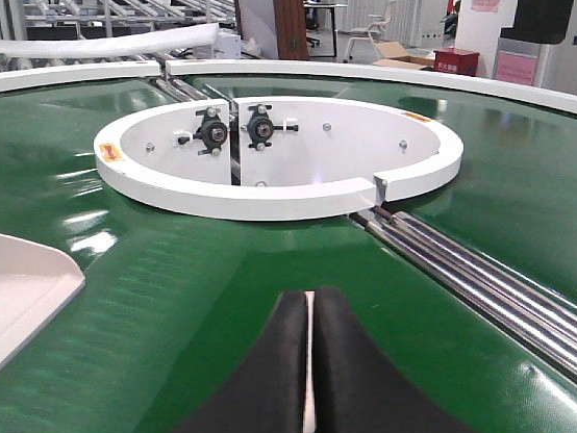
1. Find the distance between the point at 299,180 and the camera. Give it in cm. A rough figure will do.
Approximately 120 centimeters.
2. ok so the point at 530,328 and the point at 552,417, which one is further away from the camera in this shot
The point at 530,328.
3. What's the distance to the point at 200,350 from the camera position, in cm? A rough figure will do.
Approximately 45 centimeters.
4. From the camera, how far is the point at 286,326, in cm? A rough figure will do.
Approximately 10 centimeters.
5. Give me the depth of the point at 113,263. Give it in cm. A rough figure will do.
Approximately 58 centimeters.
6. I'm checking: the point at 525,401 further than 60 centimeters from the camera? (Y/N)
N.
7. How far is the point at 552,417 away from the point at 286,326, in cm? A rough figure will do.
Approximately 38 centimeters.
